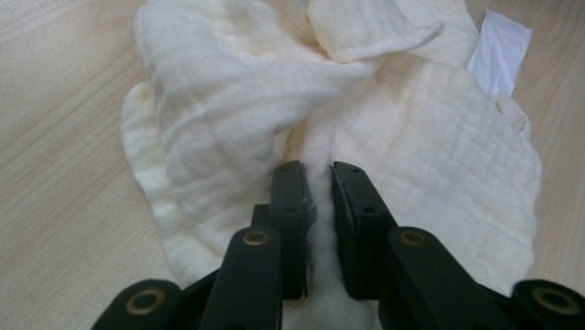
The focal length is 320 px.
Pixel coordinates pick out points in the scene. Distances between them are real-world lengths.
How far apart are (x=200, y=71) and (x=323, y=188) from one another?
52 mm

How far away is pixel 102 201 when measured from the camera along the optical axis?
103mm

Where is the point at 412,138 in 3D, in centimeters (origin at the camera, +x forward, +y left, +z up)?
(11.0, -4.2, 0.9)

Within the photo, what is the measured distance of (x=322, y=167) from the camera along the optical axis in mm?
99

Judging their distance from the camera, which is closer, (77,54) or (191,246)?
(191,246)

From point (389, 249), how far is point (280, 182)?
3.3 cm

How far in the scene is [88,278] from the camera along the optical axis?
0.093 metres

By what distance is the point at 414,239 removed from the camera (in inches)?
2.71

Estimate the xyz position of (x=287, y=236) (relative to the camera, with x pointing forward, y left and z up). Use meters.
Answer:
(0.072, 0.001, -0.016)

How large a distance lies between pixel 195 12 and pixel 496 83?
0.148 m

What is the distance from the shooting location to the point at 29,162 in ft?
0.344

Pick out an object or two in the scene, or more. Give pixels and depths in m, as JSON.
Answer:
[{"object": "cloth", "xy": [386, 133], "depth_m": 0.111}]

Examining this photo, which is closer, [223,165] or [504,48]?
[223,165]

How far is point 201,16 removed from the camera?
0.377ft

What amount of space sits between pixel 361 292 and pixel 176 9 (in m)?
0.111

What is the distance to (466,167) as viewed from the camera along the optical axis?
4.24 inches

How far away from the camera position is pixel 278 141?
99 millimetres

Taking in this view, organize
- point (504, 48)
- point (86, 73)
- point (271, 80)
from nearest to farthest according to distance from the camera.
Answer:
1. point (271, 80)
2. point (86, 73)
3. point (504, 48)
